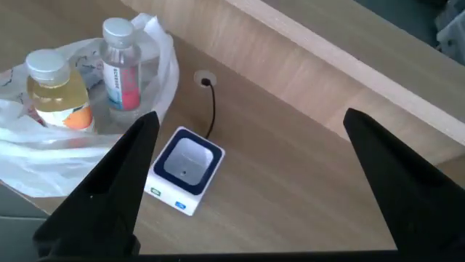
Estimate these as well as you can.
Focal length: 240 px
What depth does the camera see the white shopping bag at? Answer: It's 31.8 cm away.
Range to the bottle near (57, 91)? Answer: Around 30.8 cm.
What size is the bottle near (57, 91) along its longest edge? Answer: I make the bottle near (57, 91) about 10.5 cm.
